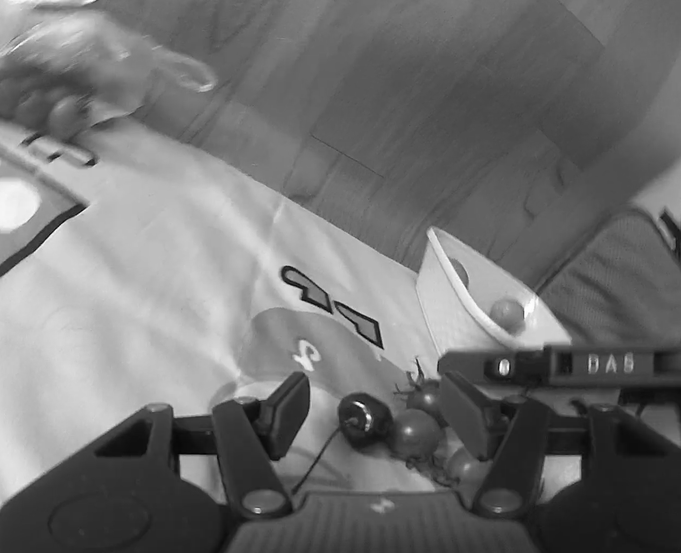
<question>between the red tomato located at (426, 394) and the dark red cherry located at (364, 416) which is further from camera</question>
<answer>the red tomato</answer>
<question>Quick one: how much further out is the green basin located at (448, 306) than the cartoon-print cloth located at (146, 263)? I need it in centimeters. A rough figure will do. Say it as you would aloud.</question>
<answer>ten centimetres</answer>
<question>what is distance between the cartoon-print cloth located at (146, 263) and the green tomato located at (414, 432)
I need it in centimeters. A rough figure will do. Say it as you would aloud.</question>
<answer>sixteen centimetres</answer>
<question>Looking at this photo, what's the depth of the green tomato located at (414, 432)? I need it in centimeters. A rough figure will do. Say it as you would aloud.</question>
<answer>eighteen centimetres</answer>
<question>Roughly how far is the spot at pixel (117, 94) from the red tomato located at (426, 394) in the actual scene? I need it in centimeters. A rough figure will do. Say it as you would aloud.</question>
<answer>thirty-one centimetres</answer>
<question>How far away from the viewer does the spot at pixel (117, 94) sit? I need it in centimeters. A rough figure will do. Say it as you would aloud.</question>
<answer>twenty-five centimetres</answer>
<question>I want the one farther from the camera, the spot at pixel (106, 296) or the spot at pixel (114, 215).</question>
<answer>the spot at pixel (114, 215)</answer>
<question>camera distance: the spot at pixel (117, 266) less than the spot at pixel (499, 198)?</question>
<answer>yep</answer>
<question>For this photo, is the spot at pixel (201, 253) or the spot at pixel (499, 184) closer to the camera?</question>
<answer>the spot at pixel (201, 253)</answer>
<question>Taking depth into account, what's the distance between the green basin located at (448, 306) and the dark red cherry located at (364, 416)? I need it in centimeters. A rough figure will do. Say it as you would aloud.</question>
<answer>fourteen centimetres</answer>
